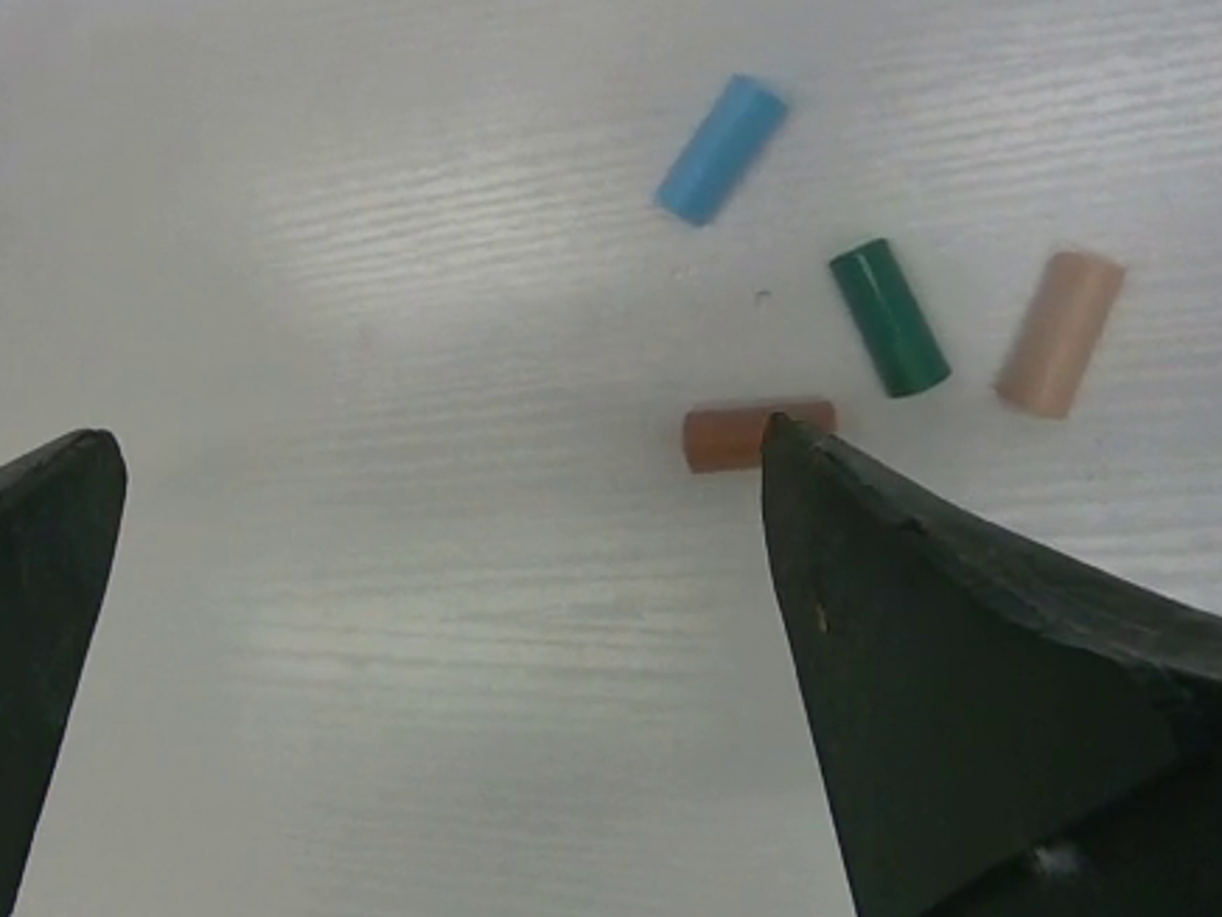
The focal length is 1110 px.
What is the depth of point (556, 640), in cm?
24.7
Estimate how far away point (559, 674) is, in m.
0.247
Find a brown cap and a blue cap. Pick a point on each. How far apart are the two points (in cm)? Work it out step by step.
Brown cap: pixel (1077, 290), depth ≈ 20.2 cm
Blue cap: pixel (746, 113), depth ≈ 22.0 cm
Gap across the image ≈ 6.7 cm
Depth gap = 22.0 - 20.2 = 1.8 cm
Distance = sqrt(gap across the image^2 + depth gap^2) = sqrt(6.7^2 + 1.8^2) = 6.9 cm
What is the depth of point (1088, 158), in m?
0.206
